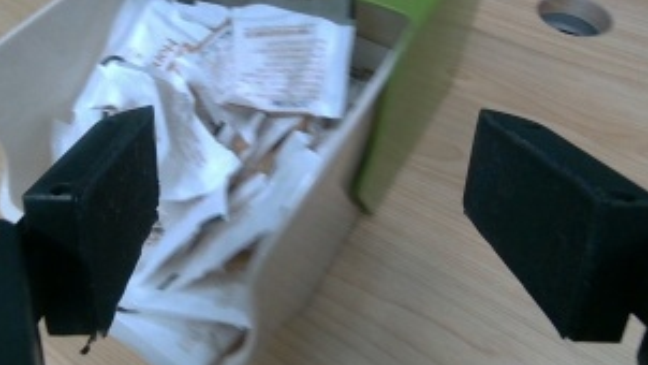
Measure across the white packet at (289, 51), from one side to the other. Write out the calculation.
Real size ≈ 4.0 cm
Opposite edges: (282, 110), (294, 14)
Apparent size = √((294 − 282)² + (110 − 14)²) = 97 px
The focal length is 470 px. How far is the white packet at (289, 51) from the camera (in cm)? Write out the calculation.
Distance = focal length × real size / apparent size = 470 × 4.0 / 97 = 19.4 cm
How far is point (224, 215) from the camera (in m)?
0.172
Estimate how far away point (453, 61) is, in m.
0.271
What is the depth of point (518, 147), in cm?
8.4
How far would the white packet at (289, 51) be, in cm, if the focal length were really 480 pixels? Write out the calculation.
Distance = focal length × real size / apparent size = 480 × 4.0 / 97 = 19.8 cm
